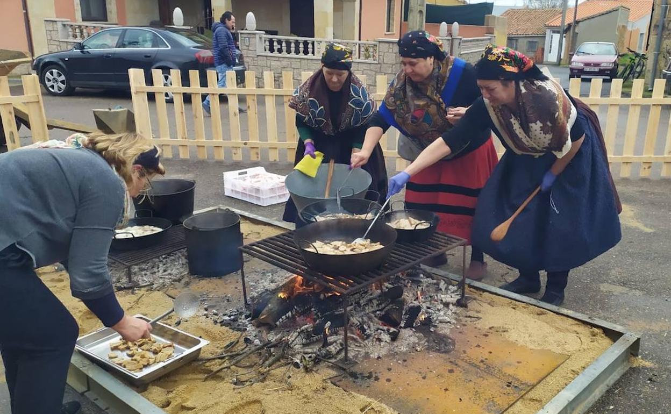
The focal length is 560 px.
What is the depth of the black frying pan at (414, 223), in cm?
378.7
